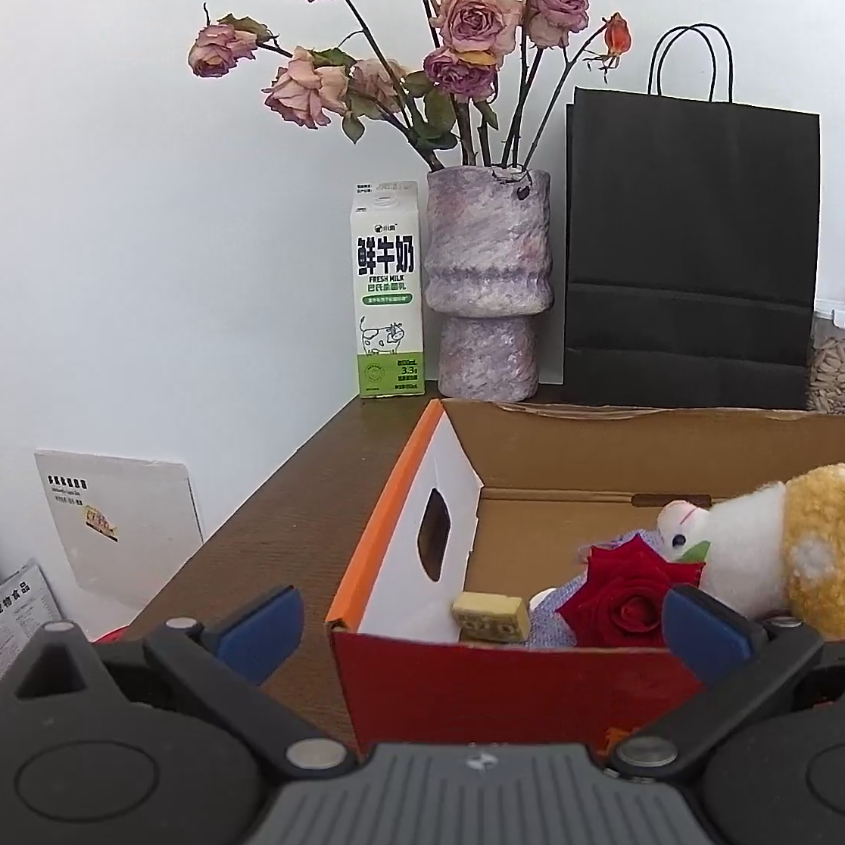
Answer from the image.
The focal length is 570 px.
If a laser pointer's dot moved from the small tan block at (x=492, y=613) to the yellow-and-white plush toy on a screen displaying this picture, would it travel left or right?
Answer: right
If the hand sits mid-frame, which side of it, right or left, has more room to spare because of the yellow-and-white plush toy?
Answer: left
